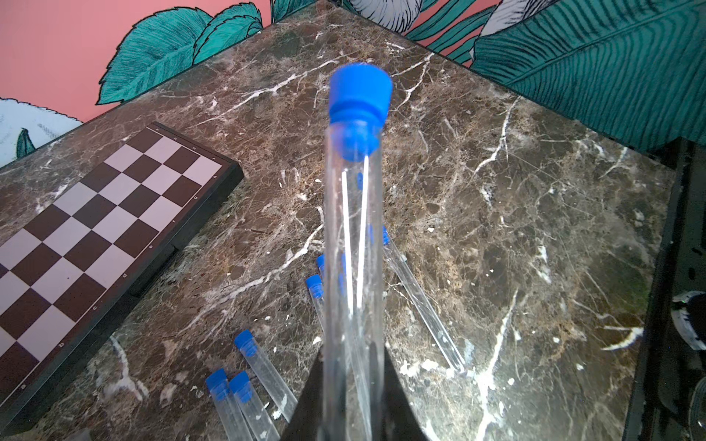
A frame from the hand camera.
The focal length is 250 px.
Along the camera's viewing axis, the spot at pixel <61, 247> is 25 cm out.
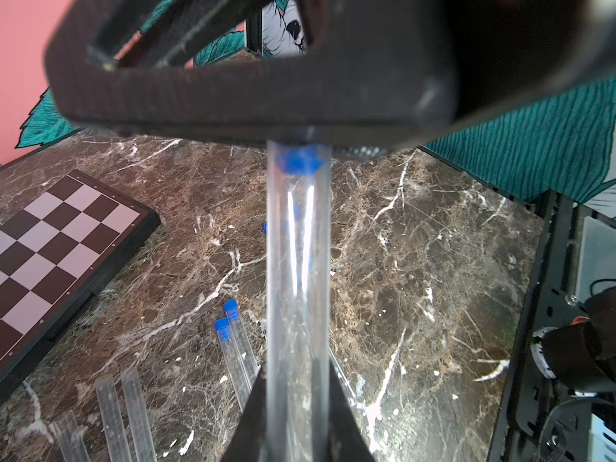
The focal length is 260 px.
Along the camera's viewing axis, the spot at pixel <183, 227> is 36 cm out.
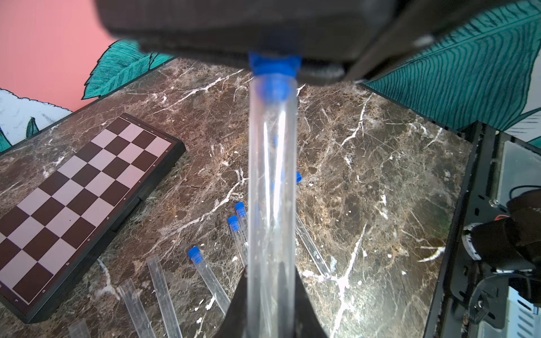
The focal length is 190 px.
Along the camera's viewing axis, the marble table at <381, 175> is 38 cm out.
